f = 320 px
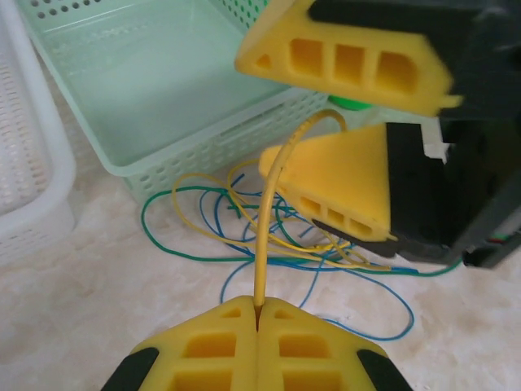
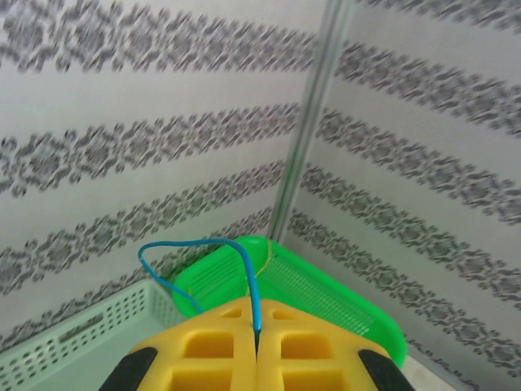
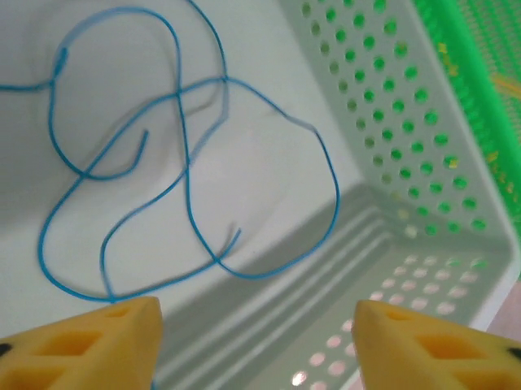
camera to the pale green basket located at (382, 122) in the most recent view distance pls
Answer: 0.216 meters
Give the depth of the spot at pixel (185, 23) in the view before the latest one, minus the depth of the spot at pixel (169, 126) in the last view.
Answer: 0.226 meters
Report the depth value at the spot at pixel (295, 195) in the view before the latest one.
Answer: 0.808 meters
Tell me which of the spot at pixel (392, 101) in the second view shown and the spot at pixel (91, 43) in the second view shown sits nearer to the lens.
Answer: the spot at pixel (91, 43) in the second view shown
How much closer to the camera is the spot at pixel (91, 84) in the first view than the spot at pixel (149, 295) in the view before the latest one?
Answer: 0.189 meters
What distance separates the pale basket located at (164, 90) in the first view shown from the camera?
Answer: 0.388 meters
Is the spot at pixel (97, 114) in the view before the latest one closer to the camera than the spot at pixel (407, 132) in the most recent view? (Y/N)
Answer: N
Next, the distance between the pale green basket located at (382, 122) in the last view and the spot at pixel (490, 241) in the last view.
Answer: 0.099 meters
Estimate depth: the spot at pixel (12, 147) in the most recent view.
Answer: 0.142 meters
